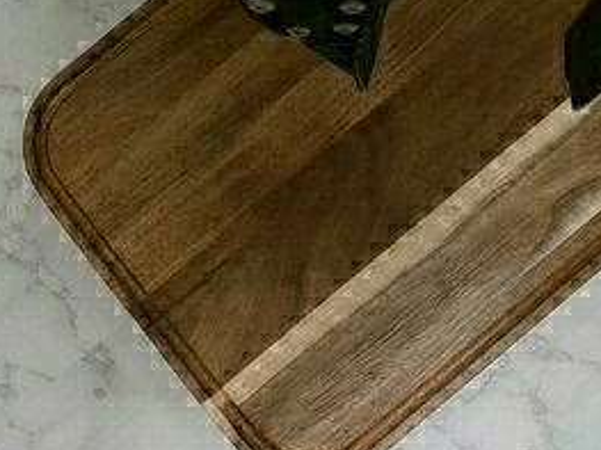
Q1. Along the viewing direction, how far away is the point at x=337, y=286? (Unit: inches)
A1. 16.8in

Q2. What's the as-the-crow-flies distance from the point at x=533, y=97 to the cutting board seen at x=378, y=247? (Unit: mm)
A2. 133mm

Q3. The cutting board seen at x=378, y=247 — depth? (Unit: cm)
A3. 42.7cm

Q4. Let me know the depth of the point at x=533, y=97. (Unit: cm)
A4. 42.7cm

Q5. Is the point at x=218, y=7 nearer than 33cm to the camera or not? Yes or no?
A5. no

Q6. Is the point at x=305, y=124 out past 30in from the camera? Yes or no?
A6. no

